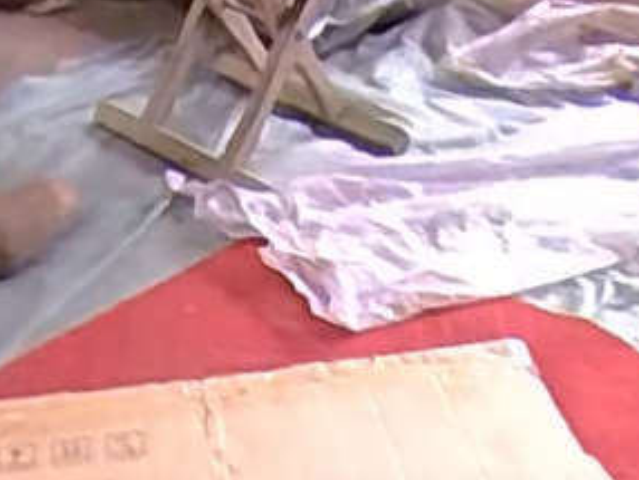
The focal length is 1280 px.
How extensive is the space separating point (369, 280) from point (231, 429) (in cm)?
24.3

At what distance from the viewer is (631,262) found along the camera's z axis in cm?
139.0

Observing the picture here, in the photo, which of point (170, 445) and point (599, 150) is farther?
point (599, 150)

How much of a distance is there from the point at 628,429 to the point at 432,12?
2.951 ft

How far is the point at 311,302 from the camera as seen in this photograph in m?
1.284

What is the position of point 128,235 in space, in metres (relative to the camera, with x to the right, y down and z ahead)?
(-0.214, -0.005, 1.420)

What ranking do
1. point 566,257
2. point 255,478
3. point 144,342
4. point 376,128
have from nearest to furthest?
point 255,478
point 144,342
point 566,257
point 376,128

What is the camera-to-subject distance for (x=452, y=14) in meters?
1.884

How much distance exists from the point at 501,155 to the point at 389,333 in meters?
0.428

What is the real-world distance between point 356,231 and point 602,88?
20.96 inches

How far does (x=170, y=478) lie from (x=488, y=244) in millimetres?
512

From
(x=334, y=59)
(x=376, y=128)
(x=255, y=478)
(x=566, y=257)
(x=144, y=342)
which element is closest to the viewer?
(x=255, y=478)

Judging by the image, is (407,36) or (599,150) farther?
(407,36)

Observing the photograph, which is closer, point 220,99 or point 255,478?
point 255,478

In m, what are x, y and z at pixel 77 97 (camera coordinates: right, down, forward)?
(-0.330, -0.195, 1.720)

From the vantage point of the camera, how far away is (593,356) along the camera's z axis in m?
1.235

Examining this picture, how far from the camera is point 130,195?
4.854 feet

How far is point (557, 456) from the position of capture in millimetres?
1102

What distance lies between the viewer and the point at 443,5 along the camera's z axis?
1.882 metres

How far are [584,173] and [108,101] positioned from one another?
61.8 centimetres

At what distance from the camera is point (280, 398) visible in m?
1.167

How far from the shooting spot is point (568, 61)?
69.86 inches

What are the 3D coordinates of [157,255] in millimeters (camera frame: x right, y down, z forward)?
(-178, 17, 1398)
